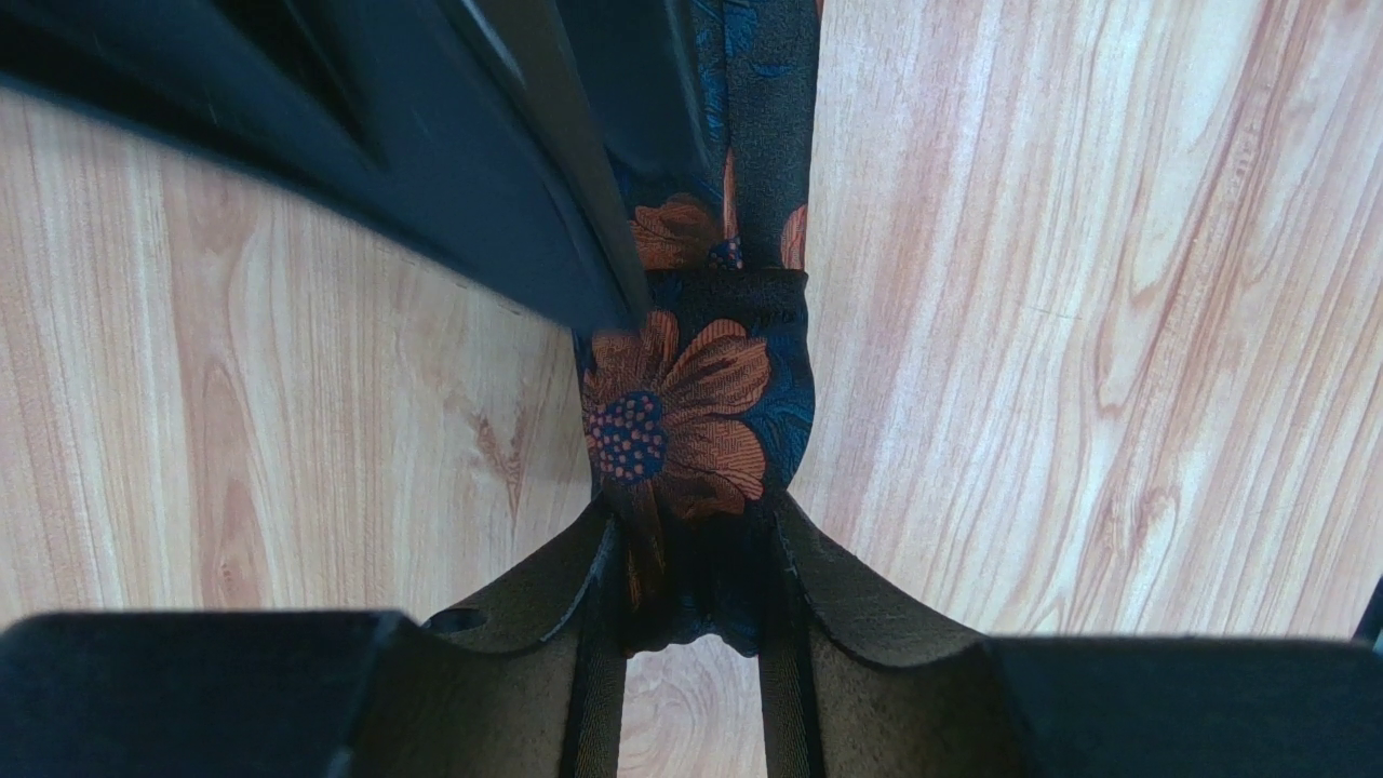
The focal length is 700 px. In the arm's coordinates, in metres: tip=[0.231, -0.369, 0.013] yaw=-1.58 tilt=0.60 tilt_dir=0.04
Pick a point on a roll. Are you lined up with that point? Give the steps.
Roll: at (699, 406)
Spot straight below the gripper: (697, 485)
Gap right in the image ≈ 0.001 m
Gap up in the image ≈ 0.024 m
Image right, in the arm's axes = (cos(yaw), sin(yaw)) = (cos(-1.58), sin(-1.58)) = (-0.009, -1.000)
Image up, in the arm's axes = (-sin(yaw), cos(yaw)) = (1.000, -0.009)
Move = gap right × image right + gap up × image up = 0.001 × (-0.009, -1.000) + 0.024 × (1.000, -0.009) = (0.024, -0.001) m
Target = tip + move = (0.231, -0.369) + (0.024, -0.001) = (0.255, -0.370) m
Length of the move = √(0.024² + (-0.001)²) = 0.024 m
Lined up (within 0.02 m)? 0.024 ≥ 0.02, so no
